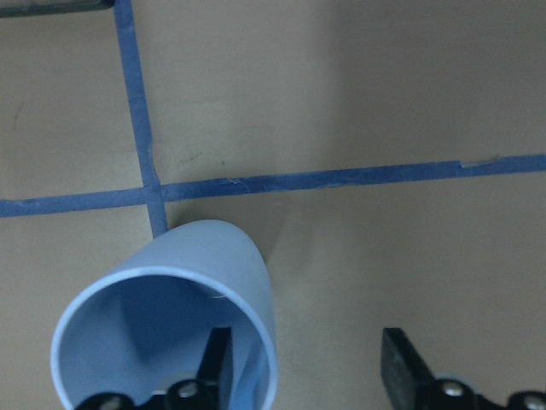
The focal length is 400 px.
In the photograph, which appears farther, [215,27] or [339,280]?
[339,280]

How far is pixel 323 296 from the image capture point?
0.241 meters

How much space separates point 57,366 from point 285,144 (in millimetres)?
147

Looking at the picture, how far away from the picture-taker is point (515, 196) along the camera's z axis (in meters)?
0.225

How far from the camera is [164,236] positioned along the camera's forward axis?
19.3cm

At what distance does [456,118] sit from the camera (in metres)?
0.215

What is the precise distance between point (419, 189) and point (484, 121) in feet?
0.162

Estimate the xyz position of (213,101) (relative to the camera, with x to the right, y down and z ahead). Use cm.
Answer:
(-3.3, -5.7, 21.5)

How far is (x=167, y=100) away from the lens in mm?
215

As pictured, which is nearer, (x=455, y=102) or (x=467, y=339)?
(x=455, y=102)

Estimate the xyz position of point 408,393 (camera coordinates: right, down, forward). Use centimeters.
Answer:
(4.1, 5.7, 12.2)

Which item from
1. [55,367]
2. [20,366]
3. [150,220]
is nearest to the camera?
[55,367]

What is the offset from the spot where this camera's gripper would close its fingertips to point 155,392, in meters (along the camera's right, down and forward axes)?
(-0.062, 0.019, 0.003)

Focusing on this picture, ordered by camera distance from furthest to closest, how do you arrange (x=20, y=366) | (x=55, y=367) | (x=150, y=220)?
(x=20, y=366), (x=150, y=220), (x=55, y=367)

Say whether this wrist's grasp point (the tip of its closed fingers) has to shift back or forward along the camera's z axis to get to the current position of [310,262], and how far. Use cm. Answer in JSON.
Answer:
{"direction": "forward", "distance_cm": 7.6}

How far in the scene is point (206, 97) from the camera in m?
0.215

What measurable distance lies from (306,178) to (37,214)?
6.26 inches

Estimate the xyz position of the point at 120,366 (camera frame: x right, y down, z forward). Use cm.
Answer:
(-6.6, 6.9, 16.9)

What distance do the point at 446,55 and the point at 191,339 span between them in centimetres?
20.1

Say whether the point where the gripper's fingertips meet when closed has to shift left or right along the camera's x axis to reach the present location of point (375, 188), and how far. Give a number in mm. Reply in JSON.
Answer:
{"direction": "right", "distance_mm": 45}

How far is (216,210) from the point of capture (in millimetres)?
229

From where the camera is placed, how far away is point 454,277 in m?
0.237

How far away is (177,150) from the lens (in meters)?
0.222

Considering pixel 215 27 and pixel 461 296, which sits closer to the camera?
pixel 215 27

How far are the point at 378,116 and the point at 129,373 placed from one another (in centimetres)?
17.6

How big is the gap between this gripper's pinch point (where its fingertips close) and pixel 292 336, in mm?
91

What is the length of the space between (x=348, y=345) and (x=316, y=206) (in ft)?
0.303
